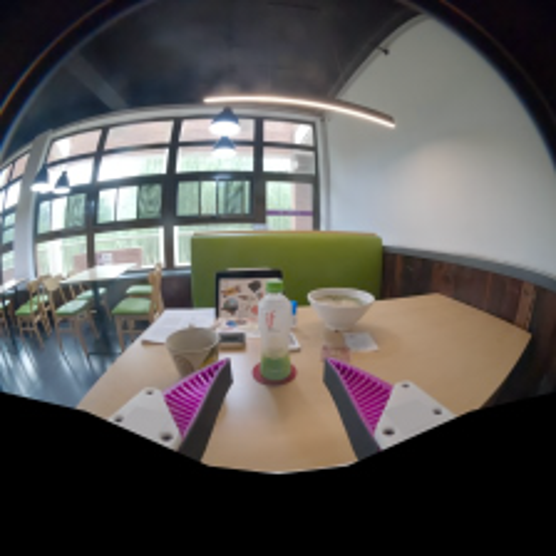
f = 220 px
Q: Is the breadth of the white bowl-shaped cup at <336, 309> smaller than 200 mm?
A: yes
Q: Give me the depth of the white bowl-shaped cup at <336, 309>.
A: 538 mm
